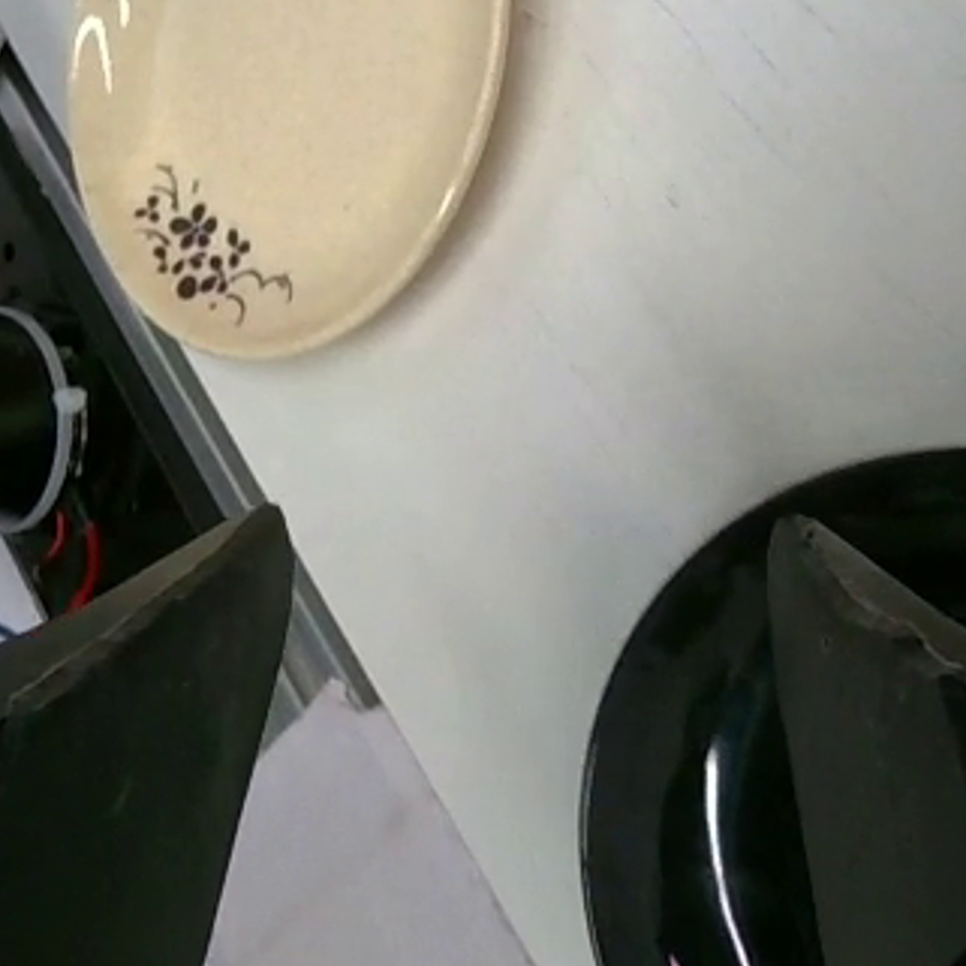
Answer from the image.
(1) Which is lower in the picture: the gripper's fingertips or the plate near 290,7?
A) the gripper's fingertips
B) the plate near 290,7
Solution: A
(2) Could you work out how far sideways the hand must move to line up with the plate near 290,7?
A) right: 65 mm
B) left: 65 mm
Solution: B
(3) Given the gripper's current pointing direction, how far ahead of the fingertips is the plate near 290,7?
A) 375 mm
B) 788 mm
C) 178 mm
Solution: C
